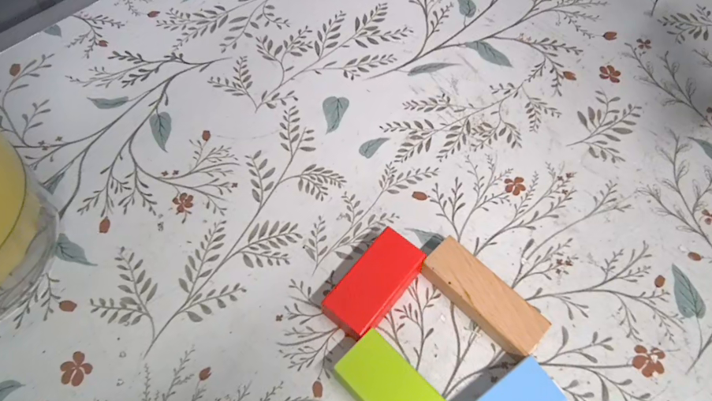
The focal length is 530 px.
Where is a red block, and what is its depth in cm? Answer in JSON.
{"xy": [386, 269], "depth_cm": 30.3}
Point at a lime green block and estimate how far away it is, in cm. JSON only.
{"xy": [376, 374], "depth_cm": 27.6}
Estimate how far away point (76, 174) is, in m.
0.343
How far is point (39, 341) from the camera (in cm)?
29.2
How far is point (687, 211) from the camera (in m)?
0.347
